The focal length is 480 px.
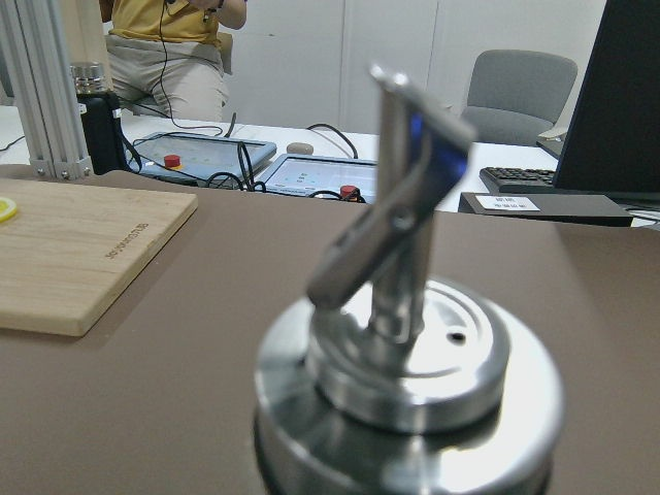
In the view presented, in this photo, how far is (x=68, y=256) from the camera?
41.7 centimetres

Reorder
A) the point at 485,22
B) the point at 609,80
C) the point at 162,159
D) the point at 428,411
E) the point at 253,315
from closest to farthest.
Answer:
the point at 428,411 < the point at 253,315 < the point at 609,80 < the point at 162,159 < the point at 485,22

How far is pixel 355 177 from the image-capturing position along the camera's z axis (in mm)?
867

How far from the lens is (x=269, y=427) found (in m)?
0.195

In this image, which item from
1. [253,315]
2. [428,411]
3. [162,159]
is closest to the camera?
[428,411]

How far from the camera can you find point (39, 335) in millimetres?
349

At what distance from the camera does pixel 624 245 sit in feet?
1.673

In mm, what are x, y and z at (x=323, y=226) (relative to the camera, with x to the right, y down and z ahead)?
(-9, -22, 524)

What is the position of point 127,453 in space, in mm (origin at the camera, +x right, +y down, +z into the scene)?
(-114, 116, 266)

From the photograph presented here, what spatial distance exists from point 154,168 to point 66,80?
1.043 feet

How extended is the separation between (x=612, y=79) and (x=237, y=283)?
448 mm

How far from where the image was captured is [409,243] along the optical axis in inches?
6.84

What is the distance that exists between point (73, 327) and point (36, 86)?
35.4 centimetres

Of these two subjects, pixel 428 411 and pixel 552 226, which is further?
pixel 552 226

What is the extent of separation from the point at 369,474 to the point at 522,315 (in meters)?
0.266

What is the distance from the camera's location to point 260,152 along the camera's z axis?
37.61 inches

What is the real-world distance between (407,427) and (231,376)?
171mm

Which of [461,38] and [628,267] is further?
[461,38]

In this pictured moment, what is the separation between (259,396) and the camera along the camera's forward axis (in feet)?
0.672

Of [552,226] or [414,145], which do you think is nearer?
[414,145]

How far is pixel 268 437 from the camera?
19.7 centimetres

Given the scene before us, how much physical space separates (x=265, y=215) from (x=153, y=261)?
14.4cm

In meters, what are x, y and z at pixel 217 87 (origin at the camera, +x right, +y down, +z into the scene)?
(-0.361, -0.503, 1.509)
